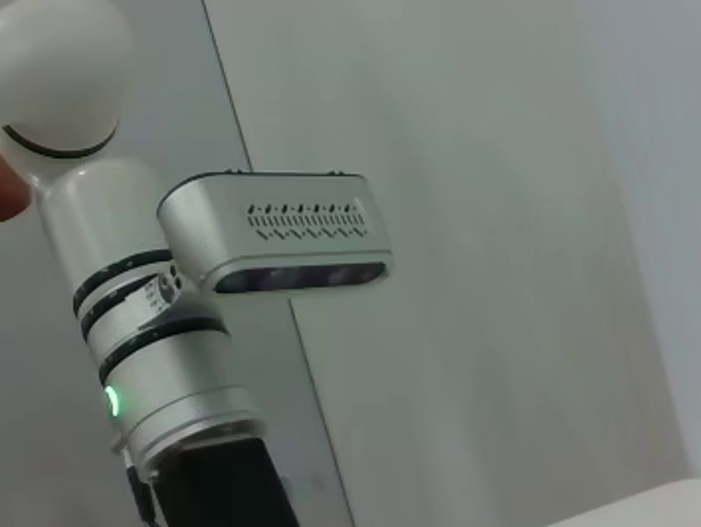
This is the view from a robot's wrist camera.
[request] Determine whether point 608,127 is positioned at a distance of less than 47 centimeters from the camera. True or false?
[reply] false
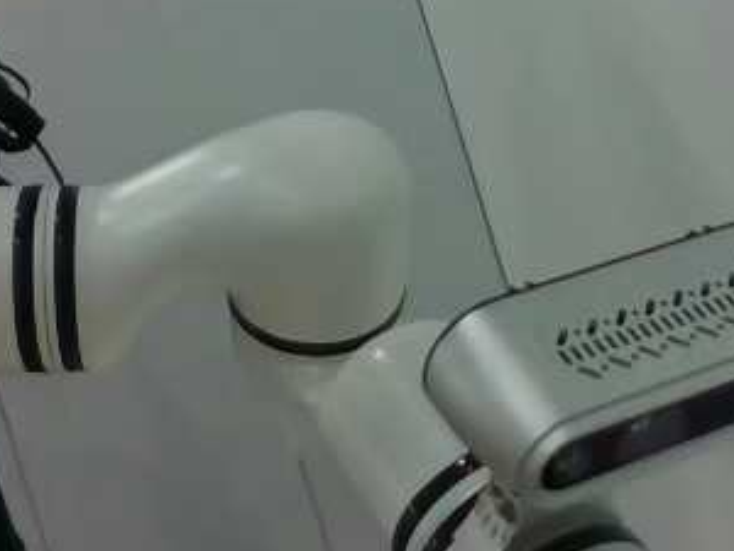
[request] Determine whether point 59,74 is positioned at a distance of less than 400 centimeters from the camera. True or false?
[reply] true
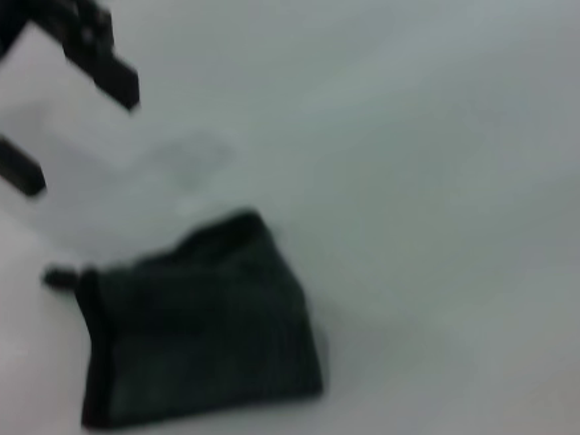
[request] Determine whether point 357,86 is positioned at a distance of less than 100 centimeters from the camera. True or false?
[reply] true
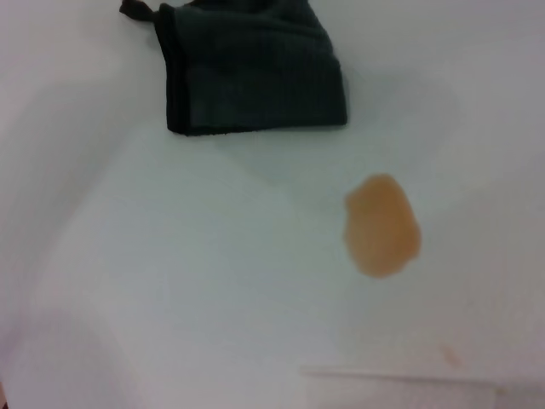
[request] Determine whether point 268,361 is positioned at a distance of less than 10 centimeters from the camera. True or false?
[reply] false
